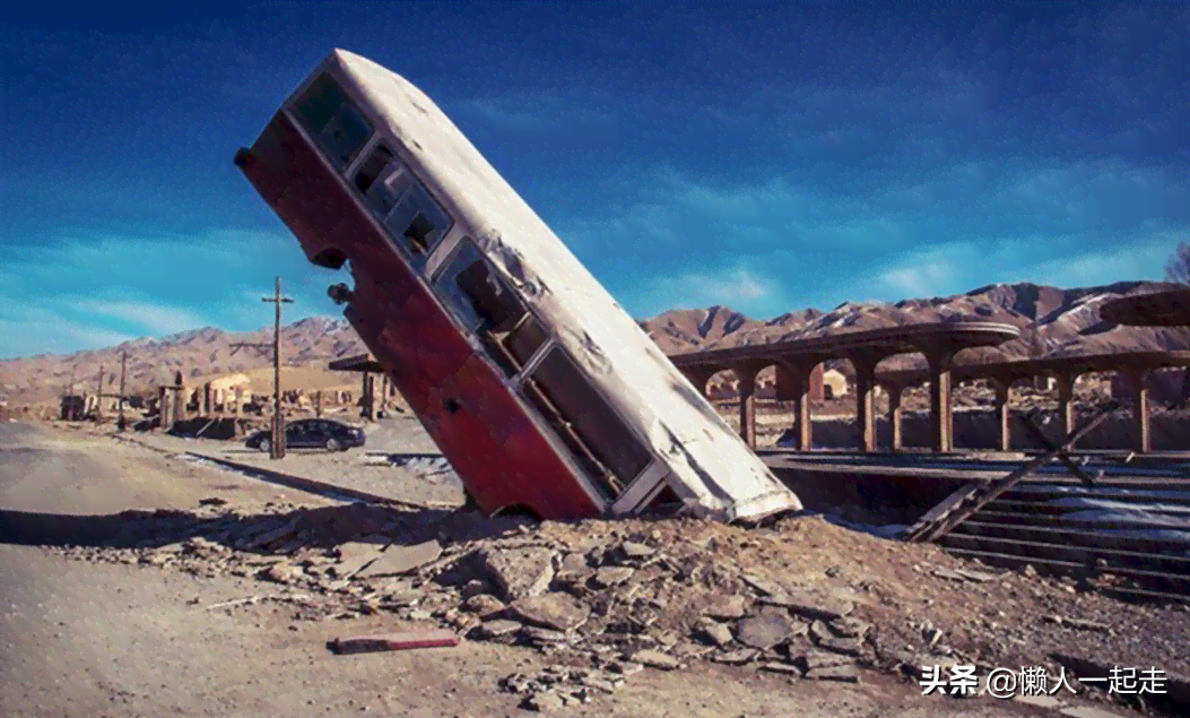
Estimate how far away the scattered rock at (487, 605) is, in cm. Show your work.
Endpoints: (463, 604), (505, 607)
Actual span: about 38.9 cm
Apparent span = sqrt((505 - 463)^2 + (607 - 604)^2) = 42 px
Focal length: about 860 px
Distance = focal length * actual span / apparent span = 860 * 38.9 / 42 = 796.5 cm
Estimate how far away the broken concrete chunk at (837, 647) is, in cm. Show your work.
Endpoints: (818, 640), (861, 648)
Actual span: about 35.0 cm
Apparent span = sqrt((861 - 818)^2 + (648 - 640)^2) = 44 px
Distance = focal length * actual span / apparent span = 860 * 35.0 / 44 = 684.1 cm
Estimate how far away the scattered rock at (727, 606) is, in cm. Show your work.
Endpoints: (702, 610), (745, 608)
Actual span: about 37.4 cm
Apparent span = sqrt((745 - 702)^2 + (610 - 608)^2) = 43 px
Distance = focal length * actual span / apparent span = 860 * 37.4 / 43 = 748.0 cm
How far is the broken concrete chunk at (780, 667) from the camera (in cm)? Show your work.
Endpoints: (758, 664), (801, 672)
Actual span: about 33.3 cm
Apparent span = sqrt((801 - 758)^2 + (672 - 664)^2) = 44 px
Distance = focal length * actual span / apparent span = 860 * 33.3 / 44 = 650.9 cm
